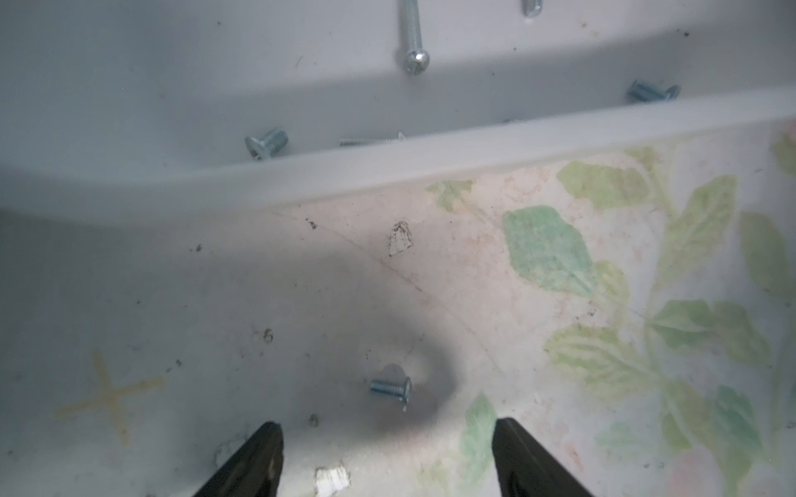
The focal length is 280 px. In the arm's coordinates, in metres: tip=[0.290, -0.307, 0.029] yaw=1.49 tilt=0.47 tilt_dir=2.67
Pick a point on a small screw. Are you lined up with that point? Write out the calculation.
Small screw: at (263, 147)
Spot straight below the gripper: (383, 395)
Offset right in the picture: about -0.042 m
Offset up in the picture: about 0.088 m
Picture right, in the arm's axes = (cos(yaw), sin(yaw)) = (cos(1.49), sin(1.49)) = (0.081, 0.997)
Picture up, in the arm's axes = (-sin(yaw), cos(yaw)) = (-0.997, 0.081)
Move = offset right * picture right + offset up * picture up = -0.042 * (0.081, 0.997) + 0.088 * (-0.997, 0.081) = (-0.091, -0.035) m
Goal = tip + move = (0.290, -0.307) + (-0.091, -0.035) = (0.199, -0.342) m
Length of the move = sqrt((-0.091)^2 + (-0.035)^2) = 0.097 m
Lined up (within 0.02 m)? 0.097 >= 0.02, so no
